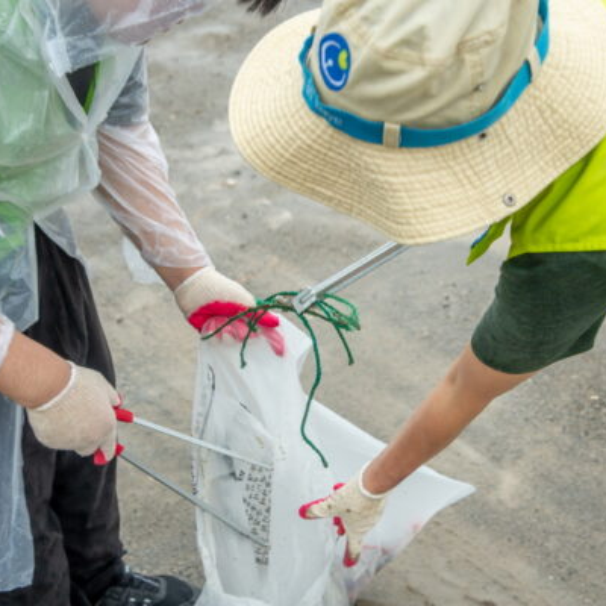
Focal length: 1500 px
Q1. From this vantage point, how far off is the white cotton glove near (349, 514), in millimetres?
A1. Around 1999 millimetres

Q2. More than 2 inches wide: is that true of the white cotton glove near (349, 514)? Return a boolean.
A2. True

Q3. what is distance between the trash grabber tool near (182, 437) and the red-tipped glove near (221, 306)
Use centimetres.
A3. Around 18.5 centimetres

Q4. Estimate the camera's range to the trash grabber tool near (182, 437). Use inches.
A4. Around 80.3 inches

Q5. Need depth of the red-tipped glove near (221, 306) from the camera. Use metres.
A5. Around 2.038 metres

